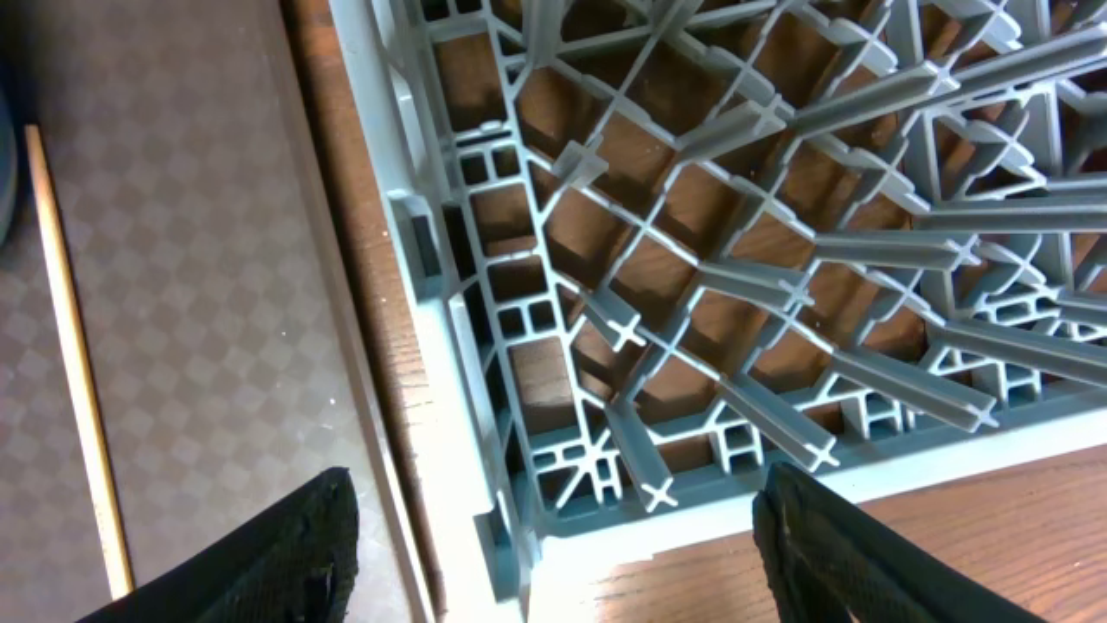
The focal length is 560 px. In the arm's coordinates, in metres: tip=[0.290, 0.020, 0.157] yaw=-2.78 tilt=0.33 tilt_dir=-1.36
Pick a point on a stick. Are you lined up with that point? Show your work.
Stick: at (78, 381)
Where the gripper would land: (531, 350)
Offset right in the picture ≈ -0.205 m
Offset up in the picture ≈ -0.016 m
Picture right, in the arm's axes = (cos(yaw), sin(yaw)) = (cos(-2.78), sin(-2.78)) = (-0.935, -0.354)
Picture up, in the arm's axes = (-sin(yaw), cos(yaw)) = (0.354, -0.935)
Move = offset right * picture right + offset up * picture up = -0.205 * (-0.935, -0.354) + (-0.016) * (0.354, -0.935) = (0.186, 0.088) m
New position = tip + move = (0.290, 0.020) + (0.186, 0.088) = (0.476, 0.108) m
Length of the move = sqrt(0.186^2 + 0.088^2) = 0.206 m
Lined up (within 0.02 m)? 0.206 >= 0.02, so no
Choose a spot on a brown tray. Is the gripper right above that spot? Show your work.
Brown tray: at (206, 260)
Where the gripper would land: (531, 350)
Offset right in the picture ≈ -0.144 m
Offset up in the picture ≈ 0.040 m
Picture right, in the arm's axes = (cos(yaw), sin(yaw)) = (cos(-2.78), sin(-2.78)) = (-0.935, -0.354)
Picture up, in the arm's axes = (-sin(yaw), cos(yaw)) = (0.354, -0.935)
Move = offset right * picture right + offset up * picture up = -0.144 * (-0.935, -0.354) + 0.040 * (0.354, -0.935) = (0.149, 0.014) m
New position = tip + move = (0.290, 0.020) + (0.149, 0.014) = (0.439, 0.034) m
Length of the move = sqrt(0.149^2 + 0.014^2) = 0.150 m
Lined up (within 0.02 m)? 0.150 >= 0.02, so no
